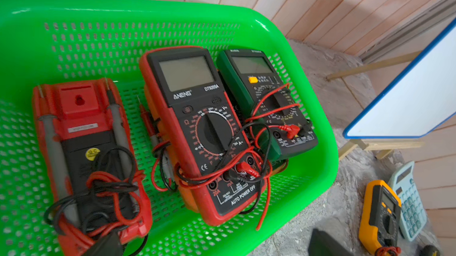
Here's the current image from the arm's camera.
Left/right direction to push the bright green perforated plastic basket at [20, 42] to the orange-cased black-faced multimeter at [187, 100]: right.
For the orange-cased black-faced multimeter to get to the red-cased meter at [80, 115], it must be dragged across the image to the left.
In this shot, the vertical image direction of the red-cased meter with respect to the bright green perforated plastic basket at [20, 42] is down.
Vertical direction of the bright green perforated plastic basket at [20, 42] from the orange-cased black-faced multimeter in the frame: up
